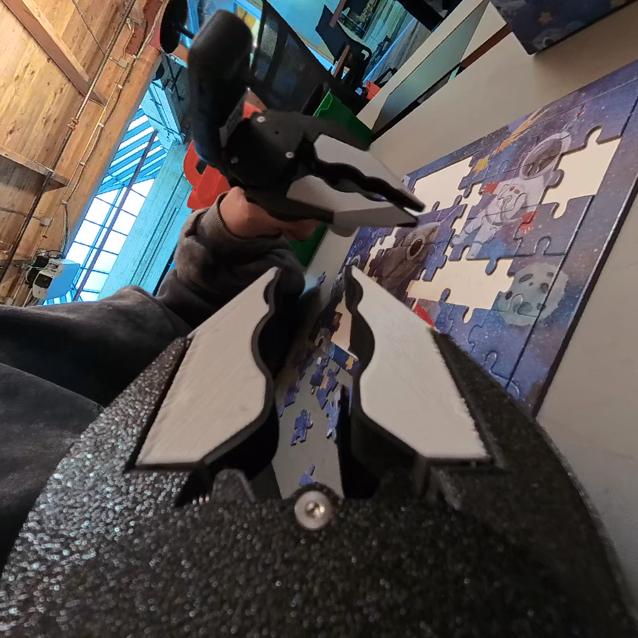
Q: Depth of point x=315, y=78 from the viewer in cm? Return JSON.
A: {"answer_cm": 113.3}
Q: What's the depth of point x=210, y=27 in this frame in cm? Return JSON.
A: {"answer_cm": 17.0}
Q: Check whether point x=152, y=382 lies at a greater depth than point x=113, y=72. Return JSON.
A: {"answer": false}
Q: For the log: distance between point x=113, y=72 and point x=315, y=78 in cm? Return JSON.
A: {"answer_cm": 502.9}
